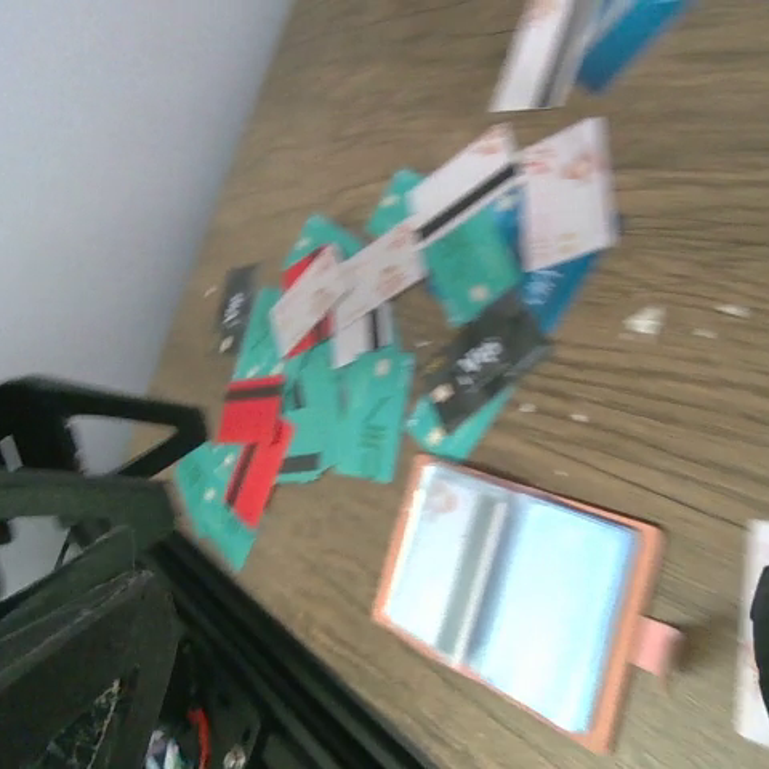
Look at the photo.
If y grows downward from the top of the photo, does the white card seen at (571, 215) have a smaller y than the teal card seen at (378, 380)?
yes

If you extend the line from the red card seen at (250, 412) through the teal card seen at (378, 380) beyond the teal card seen at (378, 380), does it keep heading right or left horizontally?
right

After a quarter turn clockwise, is the teal card seen at (378, 380) above or below the white card seen at (571, 215)?
above

If x runs from the photo's left edge rightward, is the white card seen at (571, 215)'s x minus the red card seen at (250, 412)'s x negative?
no

